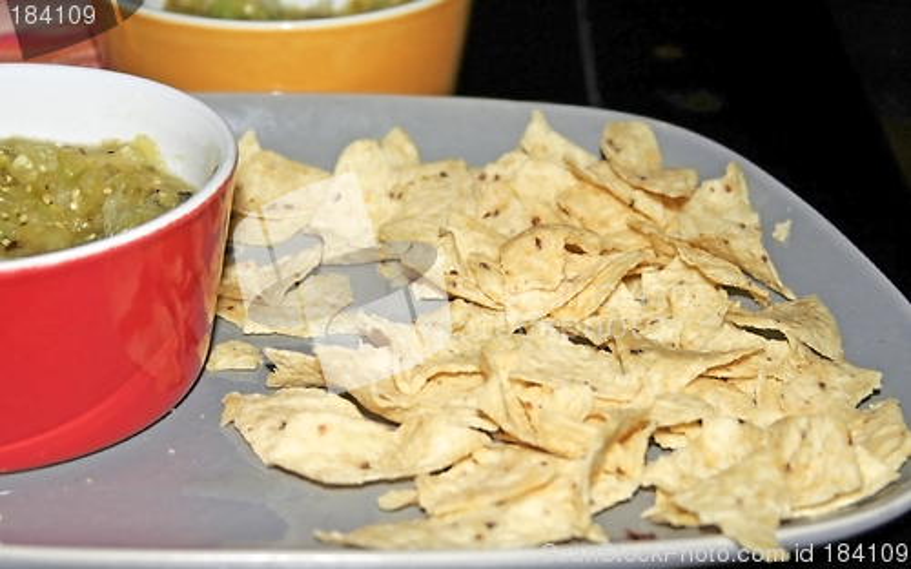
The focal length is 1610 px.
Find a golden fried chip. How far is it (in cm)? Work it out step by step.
Location: (345, 438)
Edges: (225, 422), (481, 445)
Size in pixels = sqrt((481 - 225)**2 + (445 - 422)**2) = 257 px
Actual size ~ 6.5 cm
Depth = focal length * actual size / size in pixels = 1610 * 6.5 / 257 = 40.7 cm
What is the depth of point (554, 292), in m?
0.460
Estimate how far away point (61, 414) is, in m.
0.397
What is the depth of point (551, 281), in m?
0.462
